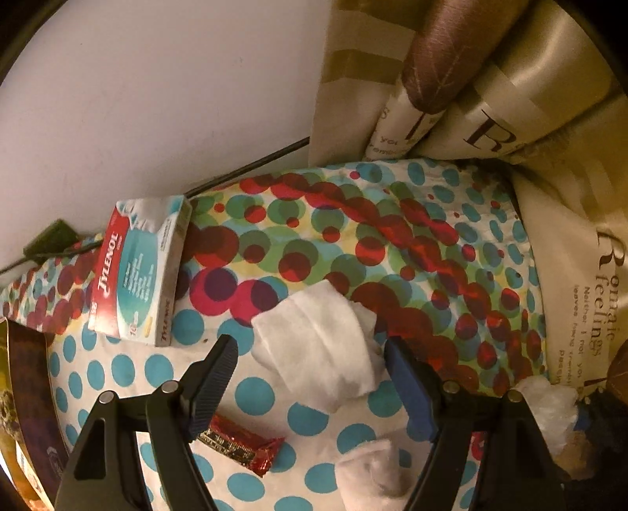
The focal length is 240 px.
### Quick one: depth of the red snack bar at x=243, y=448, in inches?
About 3.9 in.

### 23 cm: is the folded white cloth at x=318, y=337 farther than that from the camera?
No.

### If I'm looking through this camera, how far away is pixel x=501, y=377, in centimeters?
12.7 cm, roughly.

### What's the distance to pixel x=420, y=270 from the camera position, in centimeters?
Roughly 16.0 cm.

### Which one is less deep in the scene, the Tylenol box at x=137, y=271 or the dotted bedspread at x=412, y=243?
The closer one is the Tylenol box.

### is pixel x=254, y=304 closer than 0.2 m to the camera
Yes.

